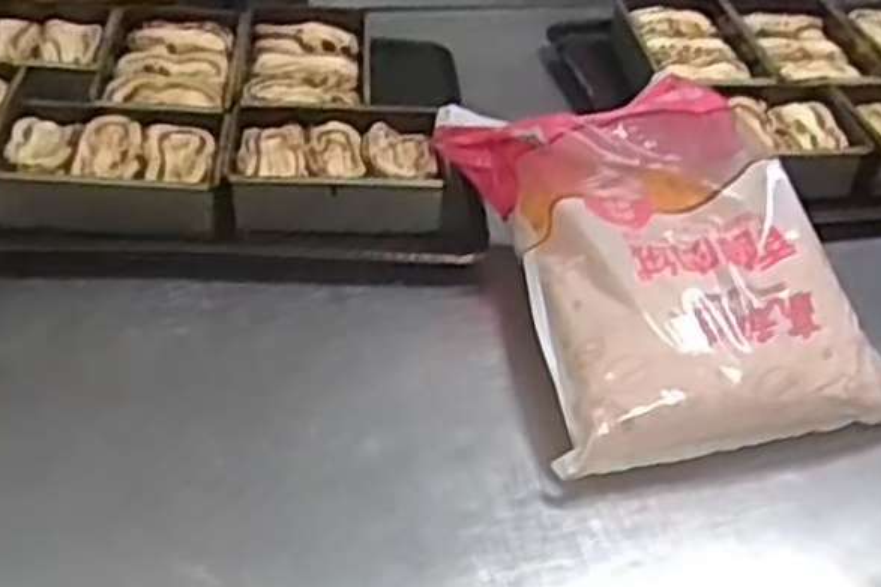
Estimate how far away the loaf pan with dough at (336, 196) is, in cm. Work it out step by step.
Opposite edges: (227, 178), (446, 178)
True size: about 19.8 cm
Apparent size = 446 - 227 = 219 px
Focal length: about 1070 px
Distance = focal length * true size / apparent size = 1070 * 19.8 / 219 = 96.7 cm
